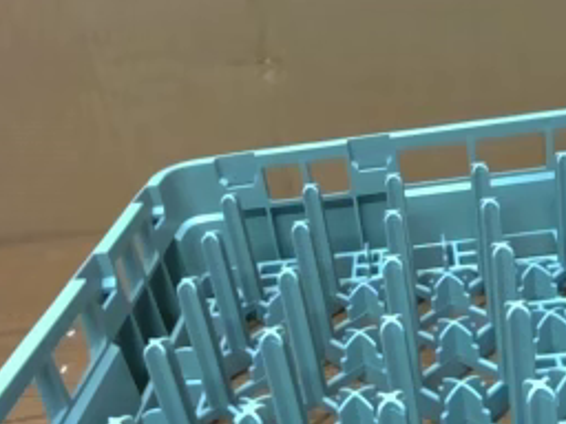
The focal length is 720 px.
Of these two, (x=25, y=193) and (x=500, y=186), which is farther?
(x=25, y=193)

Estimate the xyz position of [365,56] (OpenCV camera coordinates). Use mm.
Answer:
(69, -127, 582)

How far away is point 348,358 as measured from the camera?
16.13 inches

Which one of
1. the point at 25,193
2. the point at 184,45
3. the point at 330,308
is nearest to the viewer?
the point at 330,308

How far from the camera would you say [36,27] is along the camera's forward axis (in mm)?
630

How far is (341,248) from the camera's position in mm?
512

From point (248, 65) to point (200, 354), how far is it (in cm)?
29.0

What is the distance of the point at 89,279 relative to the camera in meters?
0.38

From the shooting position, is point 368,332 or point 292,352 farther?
point 368,332

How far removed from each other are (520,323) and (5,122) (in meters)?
0.53

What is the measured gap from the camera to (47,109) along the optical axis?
2.167ft

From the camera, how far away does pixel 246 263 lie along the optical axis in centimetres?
50.0

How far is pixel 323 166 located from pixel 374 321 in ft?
0.45

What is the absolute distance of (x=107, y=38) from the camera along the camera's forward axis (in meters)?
0.62

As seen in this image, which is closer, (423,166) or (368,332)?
(368,332)

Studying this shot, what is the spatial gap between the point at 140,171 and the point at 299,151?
223 millimetres

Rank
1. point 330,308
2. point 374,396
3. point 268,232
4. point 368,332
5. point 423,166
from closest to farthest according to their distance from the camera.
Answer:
point 374,396 → point 368,332 → point 330,308 → point 268,232 → point 423,166

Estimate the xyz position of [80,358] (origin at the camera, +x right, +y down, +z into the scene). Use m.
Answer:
(-0.111, 0.082, 0.411)

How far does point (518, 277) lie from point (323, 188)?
150mm

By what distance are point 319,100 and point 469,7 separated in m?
0.14

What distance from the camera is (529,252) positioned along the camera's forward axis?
483mm

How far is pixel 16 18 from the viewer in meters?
0.63

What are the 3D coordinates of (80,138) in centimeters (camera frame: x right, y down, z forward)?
(-17.9, -6.7, 66.6)
